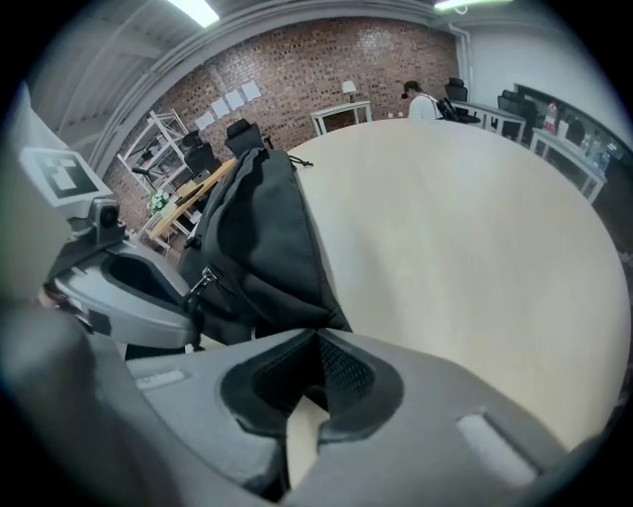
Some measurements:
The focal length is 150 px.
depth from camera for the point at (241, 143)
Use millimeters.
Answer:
1615
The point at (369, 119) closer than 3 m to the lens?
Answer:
yes
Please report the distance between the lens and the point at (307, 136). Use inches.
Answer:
87.1
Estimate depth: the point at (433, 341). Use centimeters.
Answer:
9.1
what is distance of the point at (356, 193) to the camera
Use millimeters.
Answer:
222
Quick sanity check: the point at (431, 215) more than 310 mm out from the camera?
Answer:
no
